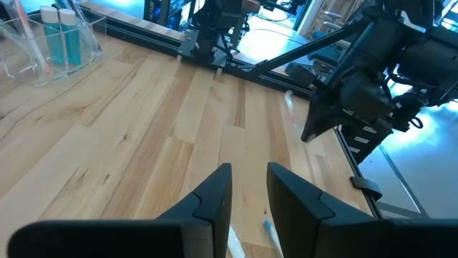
Taken left-right from the claw, the station located at column 58, row 43 is located 30.2 centimetres to the left.
The gripper's remaining advance to be level with the station located at column 58, row 43 is 31.7 centimetres.
Per the wrist feed, pointing the jaws at the station located at column 58, row 43 needs a move up.
